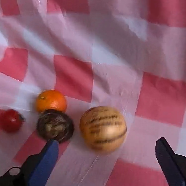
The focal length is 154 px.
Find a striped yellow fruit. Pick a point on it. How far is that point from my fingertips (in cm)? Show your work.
Where the fingertips would meet: at (108, 143), depth ≈ 12.9 cm
Striped yellow fruit: at (103, 128), depth ≈ 13.1 cm
Forward = object depth - fingertip depth = 13.1 - 12.9 = 0.2 cm
Right of the fingertips ≈ -0.5 cm
Down from the fingertips ≈ -1.3 cm
Straight-line distance = sqrt(forward^2 + right^2 + down^2) = sqrt(0.2^2 + (-0.5)^2 + (-1.3)^2) = 1.4 cm
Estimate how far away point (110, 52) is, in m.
0.155
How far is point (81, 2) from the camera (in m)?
0.124
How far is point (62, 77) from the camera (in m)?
0.196
